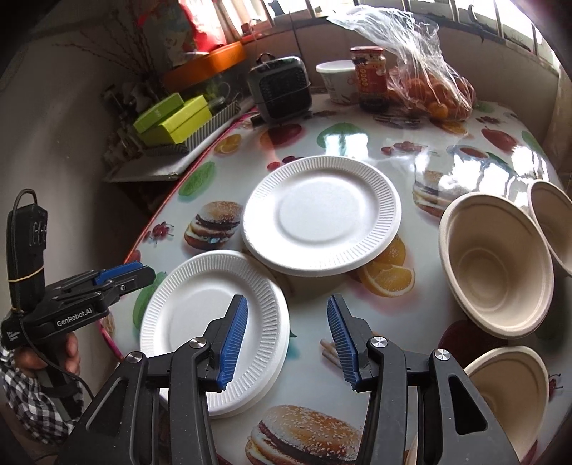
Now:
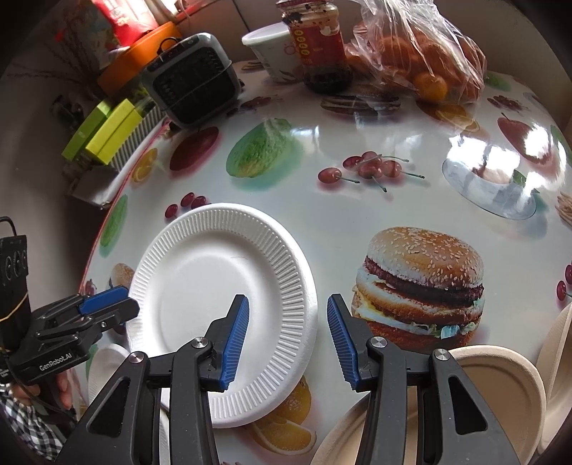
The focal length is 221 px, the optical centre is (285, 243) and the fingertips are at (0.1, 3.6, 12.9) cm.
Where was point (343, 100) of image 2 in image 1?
[385, 117]
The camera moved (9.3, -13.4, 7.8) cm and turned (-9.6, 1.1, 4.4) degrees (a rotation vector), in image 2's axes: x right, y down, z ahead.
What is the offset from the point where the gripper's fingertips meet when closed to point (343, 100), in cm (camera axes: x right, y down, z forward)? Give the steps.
In image 1: (385, 117)
Lens distortion: too large to triangulate
Depth ≈ 21.0 cm
Right of the camera ≈ 6.7 cm
Down from the camera ≈ -16.5 cm
From the fingertips = (right, down, depth) - fingertips = (6.7, -16.5, 21.0) - (0.1, 3.6, 12.9) = (6.6, -20.1, 8.1) cm
Between the fingers? no
